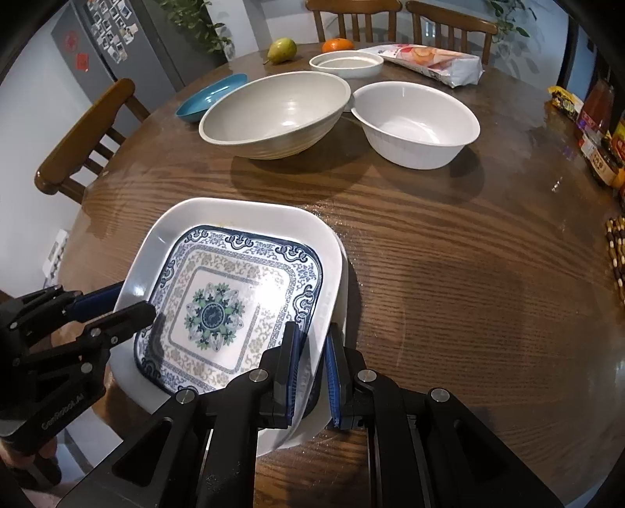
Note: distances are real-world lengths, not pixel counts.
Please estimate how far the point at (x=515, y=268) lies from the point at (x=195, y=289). 238 millimeters.
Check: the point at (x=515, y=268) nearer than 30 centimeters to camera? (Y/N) Y.
